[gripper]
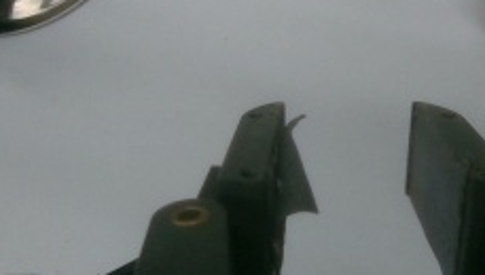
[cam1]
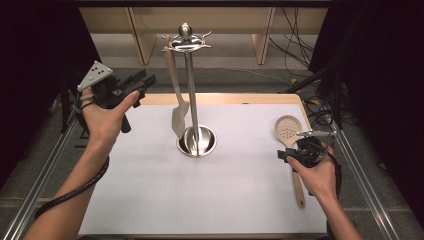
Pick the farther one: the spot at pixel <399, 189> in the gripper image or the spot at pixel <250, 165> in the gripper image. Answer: the spot at pixel <399, 189> in the gripper image
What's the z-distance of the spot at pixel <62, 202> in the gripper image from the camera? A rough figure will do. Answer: 25 cm
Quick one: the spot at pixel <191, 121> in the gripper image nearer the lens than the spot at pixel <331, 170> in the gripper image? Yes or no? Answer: no
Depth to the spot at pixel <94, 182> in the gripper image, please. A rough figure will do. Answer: 25 cm
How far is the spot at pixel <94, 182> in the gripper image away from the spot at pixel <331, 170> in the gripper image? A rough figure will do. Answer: 12 cm
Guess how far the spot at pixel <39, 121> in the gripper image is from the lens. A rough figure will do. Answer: 27 cm
